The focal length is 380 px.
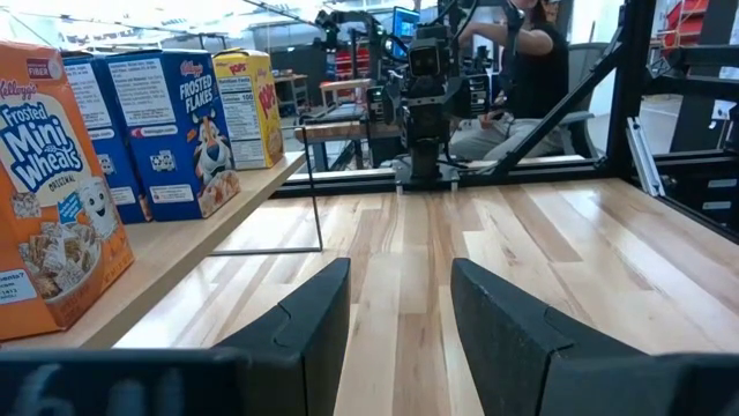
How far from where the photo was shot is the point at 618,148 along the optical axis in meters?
0.69

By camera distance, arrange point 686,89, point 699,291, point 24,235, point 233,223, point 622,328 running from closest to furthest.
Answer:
point 24,235
point 233,223
point 622,328
point 699,291
point 686,89

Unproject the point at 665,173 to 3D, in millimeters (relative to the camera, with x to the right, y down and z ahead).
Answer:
(551, -69, 694)

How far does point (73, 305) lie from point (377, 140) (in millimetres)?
1665

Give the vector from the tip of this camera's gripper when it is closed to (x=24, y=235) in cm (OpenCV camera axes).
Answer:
(-15.5, -0.9, 4.5)

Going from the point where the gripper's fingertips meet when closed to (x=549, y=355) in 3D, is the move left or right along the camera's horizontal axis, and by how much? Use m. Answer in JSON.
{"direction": "right", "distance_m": 0.018}

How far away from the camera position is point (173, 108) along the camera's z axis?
0.26m

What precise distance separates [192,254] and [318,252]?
310mm

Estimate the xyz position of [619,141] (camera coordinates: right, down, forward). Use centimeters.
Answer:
(45.7, -12.8, 68.4)

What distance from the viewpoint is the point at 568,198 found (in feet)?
2.09

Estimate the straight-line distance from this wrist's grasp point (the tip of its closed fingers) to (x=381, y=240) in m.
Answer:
0.45

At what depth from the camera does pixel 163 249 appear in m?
0.24

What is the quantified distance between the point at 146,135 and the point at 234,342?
25.5 cm

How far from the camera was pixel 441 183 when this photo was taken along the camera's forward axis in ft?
2.41

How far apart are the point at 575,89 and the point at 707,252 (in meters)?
0.35

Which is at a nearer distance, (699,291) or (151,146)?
(151,146)

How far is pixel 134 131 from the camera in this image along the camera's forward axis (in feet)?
0.86

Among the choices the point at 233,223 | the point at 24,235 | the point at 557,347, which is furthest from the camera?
the point at 233,223

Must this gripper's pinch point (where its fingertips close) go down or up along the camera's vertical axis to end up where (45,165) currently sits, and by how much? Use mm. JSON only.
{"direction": "up", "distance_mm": 40}

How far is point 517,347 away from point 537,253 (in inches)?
17.75

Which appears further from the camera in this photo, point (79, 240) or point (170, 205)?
point (170, 205)

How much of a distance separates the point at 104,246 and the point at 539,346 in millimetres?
220

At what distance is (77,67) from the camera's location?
9.72 inches

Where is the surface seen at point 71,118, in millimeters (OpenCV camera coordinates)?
(-155, -47, 190)

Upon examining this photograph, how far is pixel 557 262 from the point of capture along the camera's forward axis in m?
0.45

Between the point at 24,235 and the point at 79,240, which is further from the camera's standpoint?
the point at 79,240

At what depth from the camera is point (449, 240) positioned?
534 millimetres
